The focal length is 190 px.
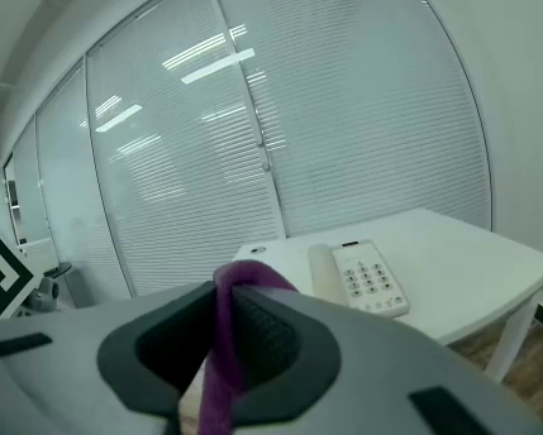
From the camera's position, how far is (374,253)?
17.80 inches

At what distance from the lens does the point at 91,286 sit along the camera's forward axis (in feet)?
3.88

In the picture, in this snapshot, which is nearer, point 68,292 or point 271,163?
point 271,163

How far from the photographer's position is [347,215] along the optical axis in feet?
2.76

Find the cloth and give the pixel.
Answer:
[224,364]

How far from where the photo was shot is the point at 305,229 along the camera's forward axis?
87.5cm

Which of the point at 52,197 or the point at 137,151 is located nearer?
the point at 137,151

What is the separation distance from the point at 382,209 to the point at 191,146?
35.91 inches

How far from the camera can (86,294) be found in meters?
1.23

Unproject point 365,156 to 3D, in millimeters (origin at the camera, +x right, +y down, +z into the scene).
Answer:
(398, -239, 765)

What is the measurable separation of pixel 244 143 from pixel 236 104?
18.6 cm

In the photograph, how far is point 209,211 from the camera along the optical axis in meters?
0.89

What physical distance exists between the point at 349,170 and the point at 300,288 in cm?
54.0

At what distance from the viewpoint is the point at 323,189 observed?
2.693 feet

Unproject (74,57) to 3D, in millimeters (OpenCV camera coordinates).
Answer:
(-1490, -1238, 639)

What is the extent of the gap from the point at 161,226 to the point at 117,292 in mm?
795

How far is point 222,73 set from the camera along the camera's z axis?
2.310 ft

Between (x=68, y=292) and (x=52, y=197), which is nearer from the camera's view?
(x=52, y=197)
